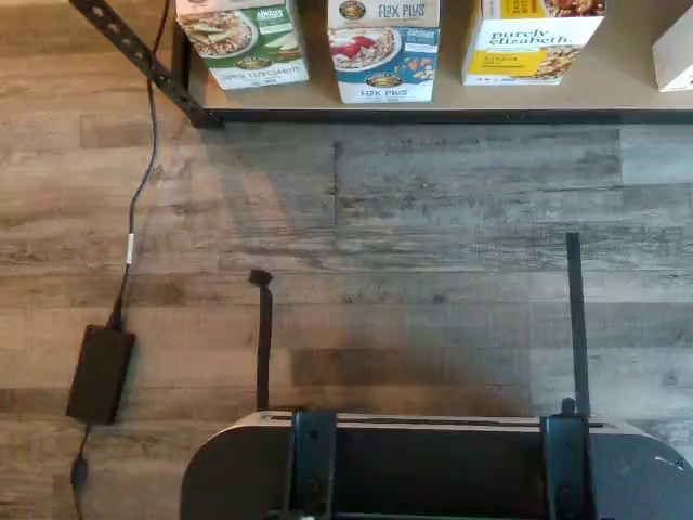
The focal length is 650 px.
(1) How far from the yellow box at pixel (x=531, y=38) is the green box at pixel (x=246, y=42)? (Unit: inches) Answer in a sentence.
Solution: Going straight from the green box at pixel (x=246, y=42) to the yellow box at pixel (x=531, y=38) covers 13.2 in.
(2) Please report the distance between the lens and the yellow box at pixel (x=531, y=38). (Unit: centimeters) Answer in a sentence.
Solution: Relative to the camera, the yellow box at pixel (x=531, y=38) sits at a depth of 75.8 cm.
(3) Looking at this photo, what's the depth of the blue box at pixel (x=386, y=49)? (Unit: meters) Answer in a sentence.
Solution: The distance from the camera to the blue box at pixel (x=386, y=49) is 0.767 m.
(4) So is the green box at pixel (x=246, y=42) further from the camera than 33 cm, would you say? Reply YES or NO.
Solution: YES.
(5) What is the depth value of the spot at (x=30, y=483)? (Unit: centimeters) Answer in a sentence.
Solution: In camera coordinates, the spot at (x=30, y=483) has a depth of 98.8 cm.
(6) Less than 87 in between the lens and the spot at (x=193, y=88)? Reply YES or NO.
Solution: YES.
